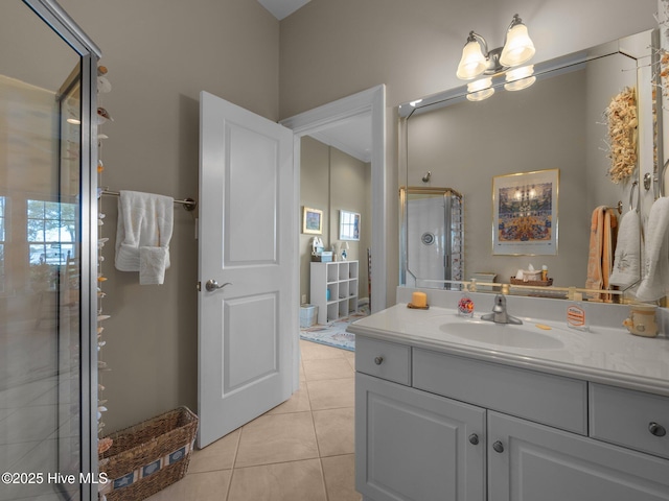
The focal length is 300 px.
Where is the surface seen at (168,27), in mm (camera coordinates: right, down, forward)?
(-955, -1287, 1714)

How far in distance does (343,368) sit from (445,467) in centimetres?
189

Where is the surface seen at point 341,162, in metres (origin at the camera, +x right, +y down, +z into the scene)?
(0.12, -1.56, 5.23)

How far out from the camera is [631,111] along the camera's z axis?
3.78 feet

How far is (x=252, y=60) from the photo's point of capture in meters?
2.17

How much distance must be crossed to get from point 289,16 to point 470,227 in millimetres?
2160

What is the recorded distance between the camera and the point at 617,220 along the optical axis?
118 cm

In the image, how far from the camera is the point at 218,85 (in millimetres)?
1971

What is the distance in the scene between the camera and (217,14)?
1956 millimetres

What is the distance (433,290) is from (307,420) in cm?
126

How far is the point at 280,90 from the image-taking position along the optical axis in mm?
2361

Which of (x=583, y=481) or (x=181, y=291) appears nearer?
(x=583, y=481)

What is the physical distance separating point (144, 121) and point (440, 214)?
1.68 m

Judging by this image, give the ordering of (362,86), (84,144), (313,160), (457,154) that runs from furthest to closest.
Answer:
(313,160)
(362,86)
(457,154)
(84,144)

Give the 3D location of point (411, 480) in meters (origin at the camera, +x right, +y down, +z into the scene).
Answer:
(0.28, 0.85, 1.10)

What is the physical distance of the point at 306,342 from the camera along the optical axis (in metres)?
3.64

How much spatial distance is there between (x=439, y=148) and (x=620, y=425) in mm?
1321

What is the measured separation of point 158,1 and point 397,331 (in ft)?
7.10

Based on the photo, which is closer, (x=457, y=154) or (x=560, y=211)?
(x=560, y=211)

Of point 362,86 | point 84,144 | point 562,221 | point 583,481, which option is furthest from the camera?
point 362,86

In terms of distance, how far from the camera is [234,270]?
1.87 meters

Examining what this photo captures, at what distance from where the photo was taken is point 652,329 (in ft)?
3.41

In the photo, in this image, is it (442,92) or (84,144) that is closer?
(84,144)
